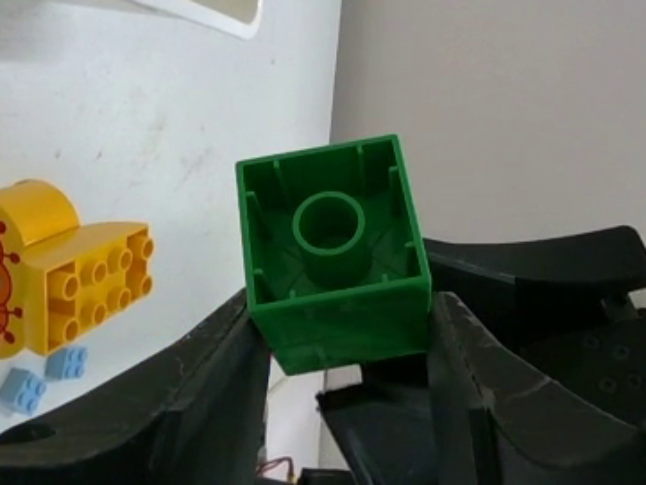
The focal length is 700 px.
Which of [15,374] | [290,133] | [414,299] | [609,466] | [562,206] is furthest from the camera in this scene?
[562,206]

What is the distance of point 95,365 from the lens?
39.0 cm

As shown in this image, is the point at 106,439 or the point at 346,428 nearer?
the point at 106,439

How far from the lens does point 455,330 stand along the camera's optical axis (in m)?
0.11

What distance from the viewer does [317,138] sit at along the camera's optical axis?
695 mm

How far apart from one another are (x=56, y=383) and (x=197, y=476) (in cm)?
30.0

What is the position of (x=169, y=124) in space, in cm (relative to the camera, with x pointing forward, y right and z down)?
(42.7, -9.1, -7.1)

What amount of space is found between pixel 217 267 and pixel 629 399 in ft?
1.18

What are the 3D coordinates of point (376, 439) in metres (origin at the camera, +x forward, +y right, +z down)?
(0.162, 0.013, 0.045)

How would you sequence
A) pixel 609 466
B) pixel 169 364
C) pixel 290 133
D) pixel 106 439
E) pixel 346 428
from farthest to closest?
pixel 290 133, pixel 346 428, pixel 169 364, pixel 106 439, pixel 609 466

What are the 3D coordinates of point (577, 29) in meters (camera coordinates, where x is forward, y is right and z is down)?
(0.692, 0.261, -0.219)

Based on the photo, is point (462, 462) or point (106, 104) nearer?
point (462, 462)

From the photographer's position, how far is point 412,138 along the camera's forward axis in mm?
758

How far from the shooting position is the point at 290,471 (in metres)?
0.76

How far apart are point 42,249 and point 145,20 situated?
7.26 inches

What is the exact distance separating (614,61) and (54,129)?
0.57 metres

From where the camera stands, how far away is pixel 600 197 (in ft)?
2.33

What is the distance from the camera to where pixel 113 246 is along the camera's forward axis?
27.0 cm

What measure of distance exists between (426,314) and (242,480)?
4.7 cm

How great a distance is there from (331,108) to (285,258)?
0.60m

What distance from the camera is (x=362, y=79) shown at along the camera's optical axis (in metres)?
0.76

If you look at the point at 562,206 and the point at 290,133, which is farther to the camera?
the point at 562,206

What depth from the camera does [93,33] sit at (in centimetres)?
34.8
